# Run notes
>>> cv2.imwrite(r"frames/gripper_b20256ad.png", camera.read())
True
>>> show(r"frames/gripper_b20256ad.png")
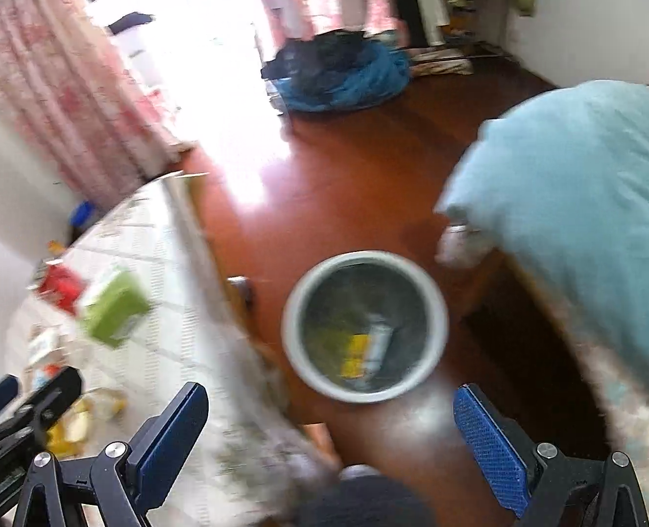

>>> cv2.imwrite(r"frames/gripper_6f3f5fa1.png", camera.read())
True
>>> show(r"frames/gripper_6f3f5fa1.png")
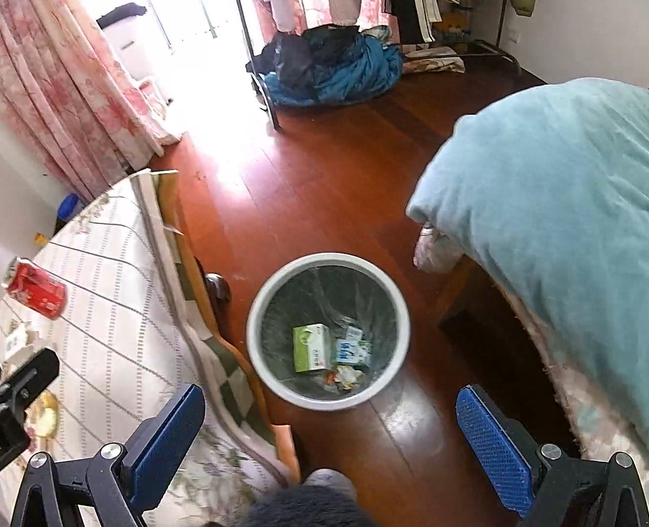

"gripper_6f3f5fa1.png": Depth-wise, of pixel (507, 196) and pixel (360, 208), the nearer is pixel (507, 196).
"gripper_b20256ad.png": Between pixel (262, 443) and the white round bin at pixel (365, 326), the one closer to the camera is pixel (262, 443).
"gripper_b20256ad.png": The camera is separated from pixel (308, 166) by 1.072 m.
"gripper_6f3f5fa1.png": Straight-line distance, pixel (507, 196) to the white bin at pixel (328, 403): 0.342 m.
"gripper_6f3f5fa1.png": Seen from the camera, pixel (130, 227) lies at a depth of 0.397 m.
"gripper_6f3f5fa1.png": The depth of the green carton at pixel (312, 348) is 0.543 m.
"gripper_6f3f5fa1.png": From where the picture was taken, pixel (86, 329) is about 0.316 m away.
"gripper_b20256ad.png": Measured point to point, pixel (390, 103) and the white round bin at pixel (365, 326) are 1.056 m apart.
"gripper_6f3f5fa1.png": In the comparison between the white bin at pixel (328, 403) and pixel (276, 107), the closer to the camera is the white bin at pixel (328, 403).
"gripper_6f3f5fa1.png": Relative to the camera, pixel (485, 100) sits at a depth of 1.153 m.
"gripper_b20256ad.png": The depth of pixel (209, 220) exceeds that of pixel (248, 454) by 0.776 m.
